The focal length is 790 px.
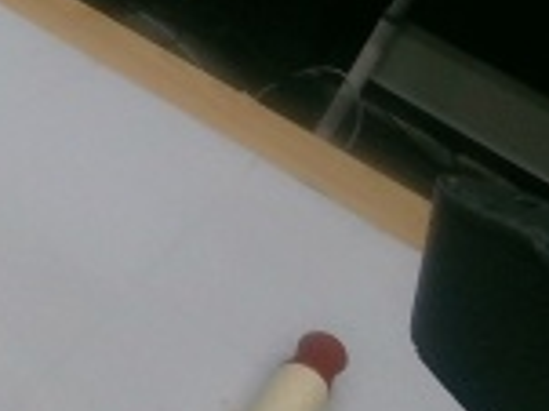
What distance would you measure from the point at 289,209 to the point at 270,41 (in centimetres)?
156.9

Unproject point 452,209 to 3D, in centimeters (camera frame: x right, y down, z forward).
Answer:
(2.0, 0.0, 10.0)

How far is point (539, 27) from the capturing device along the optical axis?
1649 millimetres

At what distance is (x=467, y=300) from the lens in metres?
0.098

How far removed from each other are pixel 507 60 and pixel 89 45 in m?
1.300

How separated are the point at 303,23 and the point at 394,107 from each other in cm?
29.2

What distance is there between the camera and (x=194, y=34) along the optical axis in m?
2.093

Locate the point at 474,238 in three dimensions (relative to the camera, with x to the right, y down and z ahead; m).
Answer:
(0.021, 0.004, 0.096)

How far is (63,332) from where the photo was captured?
315 mm

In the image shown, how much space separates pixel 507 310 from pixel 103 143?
35.9 centimetres

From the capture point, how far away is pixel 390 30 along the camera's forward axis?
171.7 centimetres

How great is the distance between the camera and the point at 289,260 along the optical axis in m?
0.418

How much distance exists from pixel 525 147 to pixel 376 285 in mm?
1410

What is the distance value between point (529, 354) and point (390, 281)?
356 mm

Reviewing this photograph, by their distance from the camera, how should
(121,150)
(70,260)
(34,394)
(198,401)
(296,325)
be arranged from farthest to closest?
(121,150), (296,325), (70,260), (198,401), (34,394)

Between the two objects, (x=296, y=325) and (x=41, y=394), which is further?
(x=296, y=325)

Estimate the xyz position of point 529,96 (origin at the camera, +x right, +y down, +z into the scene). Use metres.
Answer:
(0.482, -0.215, 1.716)

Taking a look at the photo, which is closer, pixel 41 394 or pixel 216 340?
pixel 41 394

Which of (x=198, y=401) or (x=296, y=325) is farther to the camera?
(x=296, y=325)

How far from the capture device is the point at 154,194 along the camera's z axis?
0.413 metres

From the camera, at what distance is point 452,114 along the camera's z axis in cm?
178.8

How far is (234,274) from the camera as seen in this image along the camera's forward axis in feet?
1.282

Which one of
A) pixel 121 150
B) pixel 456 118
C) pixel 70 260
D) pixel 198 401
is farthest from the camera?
pixel 456 118
